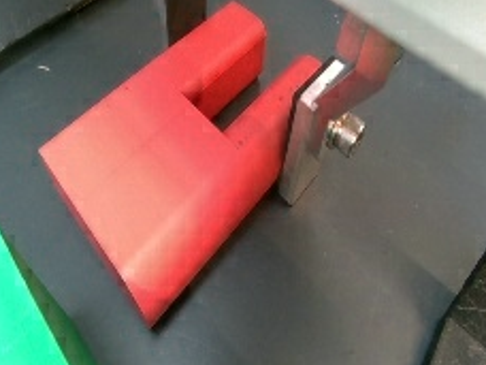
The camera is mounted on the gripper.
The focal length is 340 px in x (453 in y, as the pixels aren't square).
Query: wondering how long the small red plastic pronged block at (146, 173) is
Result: Approximately 10.8 centimetres.
